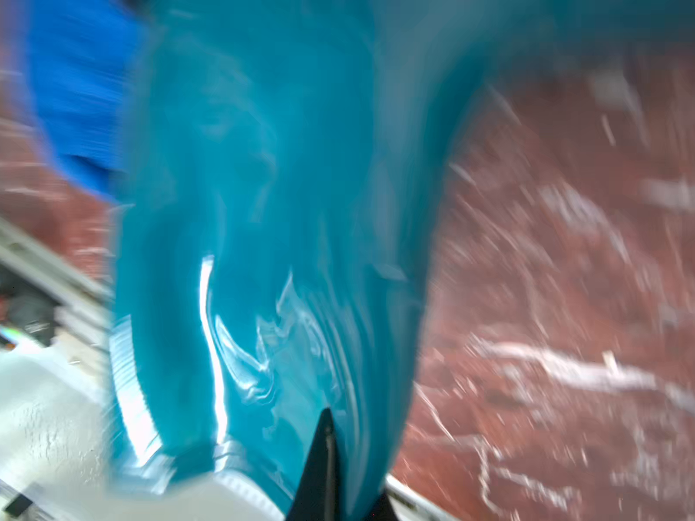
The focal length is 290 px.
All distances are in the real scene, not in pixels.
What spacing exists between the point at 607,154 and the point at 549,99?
40 millimetres

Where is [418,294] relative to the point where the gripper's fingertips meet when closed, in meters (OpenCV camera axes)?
(0.051, -0.028, 0.108)

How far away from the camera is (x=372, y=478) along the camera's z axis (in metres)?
0.067

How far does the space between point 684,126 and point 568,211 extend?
0.055 metres

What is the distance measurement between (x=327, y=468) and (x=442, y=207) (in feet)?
0.484

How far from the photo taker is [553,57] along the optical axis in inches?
5.62

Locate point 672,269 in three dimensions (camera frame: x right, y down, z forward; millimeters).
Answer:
(176, 4, 165)

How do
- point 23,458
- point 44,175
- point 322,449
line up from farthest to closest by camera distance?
point 23,458, point 44,175, point 322,449

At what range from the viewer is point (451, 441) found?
24.8 centimetres

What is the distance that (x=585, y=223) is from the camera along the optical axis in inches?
6.54

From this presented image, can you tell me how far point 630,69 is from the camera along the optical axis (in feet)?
0.454

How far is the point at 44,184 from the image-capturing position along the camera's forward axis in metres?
0.250

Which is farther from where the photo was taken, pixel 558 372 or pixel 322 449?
pixel 558 372

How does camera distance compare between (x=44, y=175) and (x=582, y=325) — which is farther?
(x=44, y=175)

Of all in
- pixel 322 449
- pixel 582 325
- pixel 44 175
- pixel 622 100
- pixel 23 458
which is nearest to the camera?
pixel 322 449

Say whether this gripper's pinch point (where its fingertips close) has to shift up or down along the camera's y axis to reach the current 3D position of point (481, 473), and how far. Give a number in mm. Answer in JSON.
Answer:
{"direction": "down", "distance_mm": 118}

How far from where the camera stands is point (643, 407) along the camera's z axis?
0.198m

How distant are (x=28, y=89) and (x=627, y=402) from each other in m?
0.479

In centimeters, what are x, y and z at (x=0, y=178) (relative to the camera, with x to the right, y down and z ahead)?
(-32.3, -7.1, 26.0)

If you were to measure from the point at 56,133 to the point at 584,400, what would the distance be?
43.5 centimetres

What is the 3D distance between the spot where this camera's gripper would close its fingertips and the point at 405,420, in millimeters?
180

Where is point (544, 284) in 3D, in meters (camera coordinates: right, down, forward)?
(0.120, 0.013, 0.183)

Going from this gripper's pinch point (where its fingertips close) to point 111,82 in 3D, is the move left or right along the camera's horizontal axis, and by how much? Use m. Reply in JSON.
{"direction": "left", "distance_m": 0.163}

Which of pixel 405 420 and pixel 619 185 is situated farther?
pixel 405 420

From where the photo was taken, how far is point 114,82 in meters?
0.197

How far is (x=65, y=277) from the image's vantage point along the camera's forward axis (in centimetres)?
28.7

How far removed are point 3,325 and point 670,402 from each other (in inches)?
25.03
